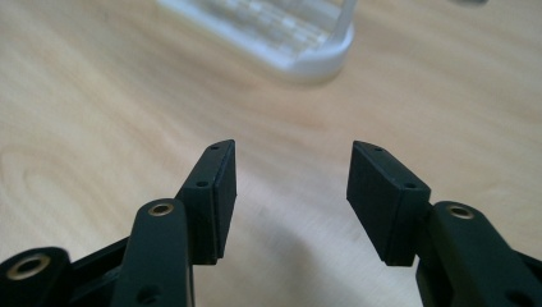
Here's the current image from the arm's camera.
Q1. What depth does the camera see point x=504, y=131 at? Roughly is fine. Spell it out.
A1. seven inches

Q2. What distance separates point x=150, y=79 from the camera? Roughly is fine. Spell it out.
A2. seven inches

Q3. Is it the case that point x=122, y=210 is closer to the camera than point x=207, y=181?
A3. nope

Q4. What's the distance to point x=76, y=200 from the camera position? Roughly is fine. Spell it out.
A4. five inches

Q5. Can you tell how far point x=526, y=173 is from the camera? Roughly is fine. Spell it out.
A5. seven inches

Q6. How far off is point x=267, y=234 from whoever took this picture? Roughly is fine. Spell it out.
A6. five inches

